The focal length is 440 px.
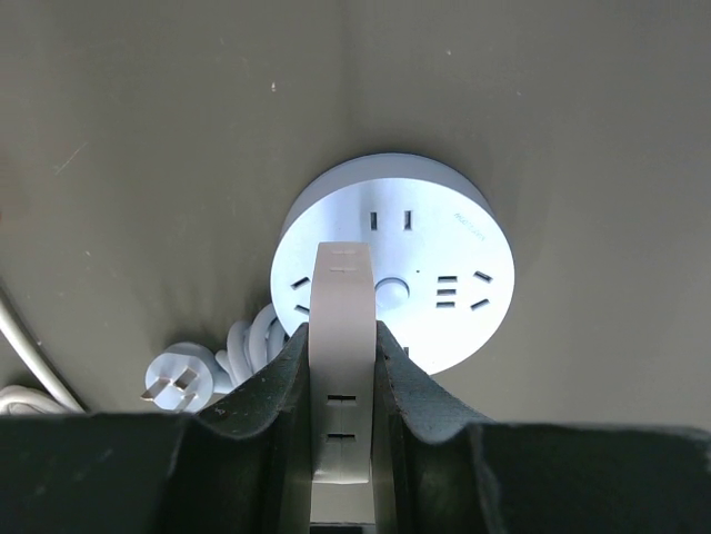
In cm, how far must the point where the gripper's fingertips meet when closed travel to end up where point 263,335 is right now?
6.3

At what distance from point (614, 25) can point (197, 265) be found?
19.9 cm

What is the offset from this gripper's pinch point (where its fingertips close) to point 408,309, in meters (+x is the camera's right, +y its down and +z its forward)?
(0.026, -0.004, 0.037)

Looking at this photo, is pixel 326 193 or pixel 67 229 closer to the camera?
pixel 326 193

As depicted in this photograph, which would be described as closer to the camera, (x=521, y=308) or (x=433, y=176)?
(x=433, y=176)

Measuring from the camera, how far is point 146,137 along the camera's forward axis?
0.180 meters

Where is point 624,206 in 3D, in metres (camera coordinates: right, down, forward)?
(0.117, -0.028, 0.187)

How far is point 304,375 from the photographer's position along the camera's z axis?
0.099m

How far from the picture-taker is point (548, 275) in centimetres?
20.8

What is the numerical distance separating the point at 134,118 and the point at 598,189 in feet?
0.640

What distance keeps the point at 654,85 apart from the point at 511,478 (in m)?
0.184

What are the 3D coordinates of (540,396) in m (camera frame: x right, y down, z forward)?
(0.109, 0.074, 0.255)

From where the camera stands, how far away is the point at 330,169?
183mm

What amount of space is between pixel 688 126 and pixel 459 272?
10.5cm

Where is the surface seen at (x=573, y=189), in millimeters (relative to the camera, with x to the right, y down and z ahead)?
(93, -34, 184)

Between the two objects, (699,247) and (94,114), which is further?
(699,247)

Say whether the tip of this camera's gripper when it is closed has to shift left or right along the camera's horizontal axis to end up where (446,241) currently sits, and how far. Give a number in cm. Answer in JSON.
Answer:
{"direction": "right", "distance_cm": 3.9}

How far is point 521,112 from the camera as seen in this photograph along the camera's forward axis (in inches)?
6.62

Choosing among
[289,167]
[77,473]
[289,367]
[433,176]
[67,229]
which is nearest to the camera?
[77,473]

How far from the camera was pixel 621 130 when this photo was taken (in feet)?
0.557

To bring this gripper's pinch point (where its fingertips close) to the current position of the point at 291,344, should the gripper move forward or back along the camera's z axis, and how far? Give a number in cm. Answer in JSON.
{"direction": "back", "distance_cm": 3.1}

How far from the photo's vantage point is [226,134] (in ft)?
0.583

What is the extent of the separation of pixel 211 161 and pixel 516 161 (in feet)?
0.418

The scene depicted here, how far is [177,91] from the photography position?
16.9cm

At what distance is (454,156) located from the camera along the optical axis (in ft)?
0.586

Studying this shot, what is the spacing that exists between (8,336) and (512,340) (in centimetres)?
27.3

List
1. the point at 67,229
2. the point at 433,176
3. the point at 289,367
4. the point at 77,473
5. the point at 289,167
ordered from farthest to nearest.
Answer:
the point at 67,229
the point at 289,167
the point at 433,176
the point at 289,367
the point at 77,473
